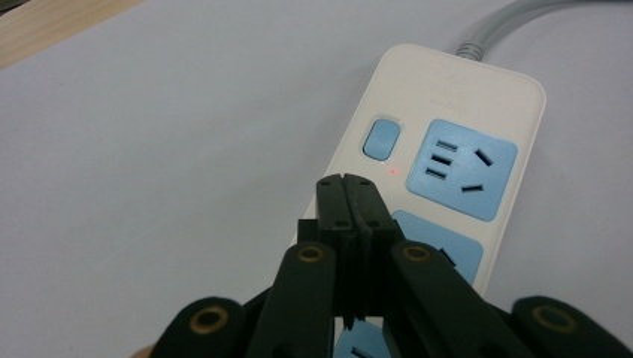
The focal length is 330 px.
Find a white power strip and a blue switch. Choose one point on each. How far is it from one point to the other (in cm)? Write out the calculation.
White power strip: at (441, 133), depth ≈ 13.1 cm
Blue switch: at (385, 130), depth ≈ 13.6 cm
Offset in the image plane ≈ 2.2 cm
Depth offset = 13.6 - 13.1 = 0.5 cm
Total distance = √(offset in the image plane² + depth offset²) = √(2.2² + 0.5²) = 2.3 cm
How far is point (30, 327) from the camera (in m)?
0.162
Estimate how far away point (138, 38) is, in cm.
21.7
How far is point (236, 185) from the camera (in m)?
0.171
